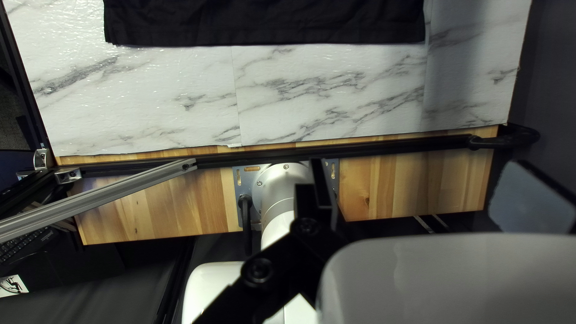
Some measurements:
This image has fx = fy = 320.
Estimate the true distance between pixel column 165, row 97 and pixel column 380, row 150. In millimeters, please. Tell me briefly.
Somewhere around 367 mm.
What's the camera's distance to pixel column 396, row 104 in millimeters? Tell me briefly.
Maybe 526 mm.
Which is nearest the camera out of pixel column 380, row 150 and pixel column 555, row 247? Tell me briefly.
Pixel column 555, row 247 is closest.
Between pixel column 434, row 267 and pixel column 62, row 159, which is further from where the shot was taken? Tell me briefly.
Pixel column 62, row 159 is more distant.
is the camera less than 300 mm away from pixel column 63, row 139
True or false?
false
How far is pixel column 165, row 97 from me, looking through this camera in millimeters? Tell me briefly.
It's 498 mm away.
